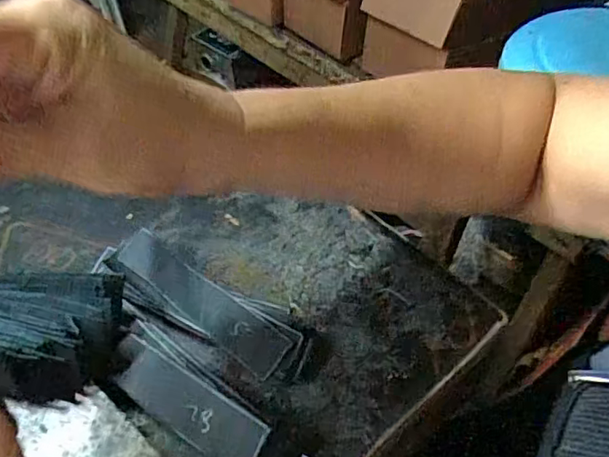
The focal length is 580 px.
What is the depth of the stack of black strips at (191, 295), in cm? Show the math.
Edge pixels: (110, 254), (301, 368)
Actual size ~ 12.6 cm
Size in the image = sqrt((301 - 110)**2 + (368 - 254)**2) = 222 px
Distance from the camera = focal length * actual size / size in the image = 580 * 12.6 / 222 = 32.9 cm
